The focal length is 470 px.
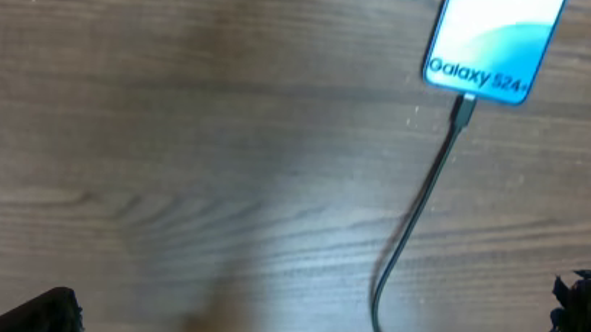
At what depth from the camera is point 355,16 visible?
312 mm

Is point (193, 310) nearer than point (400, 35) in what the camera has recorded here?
No

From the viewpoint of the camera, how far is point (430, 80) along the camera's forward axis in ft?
1.04

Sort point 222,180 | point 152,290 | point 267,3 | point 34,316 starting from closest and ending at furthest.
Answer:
point 34,316, point 267,3, point 222,180, point 152,290

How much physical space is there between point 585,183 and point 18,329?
378mm

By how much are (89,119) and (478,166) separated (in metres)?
0.29

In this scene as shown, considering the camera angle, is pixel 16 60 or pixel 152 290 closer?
pixel 16 60

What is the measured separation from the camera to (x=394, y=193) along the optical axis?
35.7 cm

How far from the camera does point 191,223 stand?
1.223ft

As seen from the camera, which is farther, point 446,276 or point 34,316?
point 446,276

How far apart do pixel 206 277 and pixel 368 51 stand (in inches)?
8.68

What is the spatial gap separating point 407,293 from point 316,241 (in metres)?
0.09

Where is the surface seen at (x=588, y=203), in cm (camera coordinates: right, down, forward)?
(22.5, 2.9, 35.3)

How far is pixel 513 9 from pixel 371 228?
0.608 ft

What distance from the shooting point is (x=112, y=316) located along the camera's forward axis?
40.8 centimetres

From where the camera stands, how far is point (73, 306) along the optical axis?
0.09 meters

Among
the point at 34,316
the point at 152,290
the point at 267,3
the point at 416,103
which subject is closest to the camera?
the point at 34,316

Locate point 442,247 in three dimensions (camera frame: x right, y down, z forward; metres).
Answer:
(0.116, 0.064, 0.371)

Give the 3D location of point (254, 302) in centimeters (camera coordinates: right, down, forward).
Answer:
(-3.4, 11.3, 39.7)

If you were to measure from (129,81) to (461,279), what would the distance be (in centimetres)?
29.7

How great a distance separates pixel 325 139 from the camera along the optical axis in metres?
0.34

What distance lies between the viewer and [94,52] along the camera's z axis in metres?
0.33

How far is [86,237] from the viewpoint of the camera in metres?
0.38
